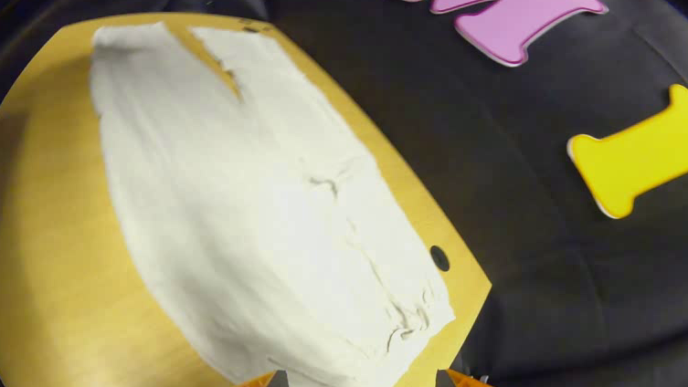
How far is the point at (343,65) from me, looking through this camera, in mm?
638 mm
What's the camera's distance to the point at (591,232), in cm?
35.9 cm
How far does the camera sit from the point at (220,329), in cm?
20.5 cm
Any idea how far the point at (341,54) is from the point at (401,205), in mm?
436 mm
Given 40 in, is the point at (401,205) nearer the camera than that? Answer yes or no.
Yes
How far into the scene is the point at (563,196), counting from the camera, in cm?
38.9 cm
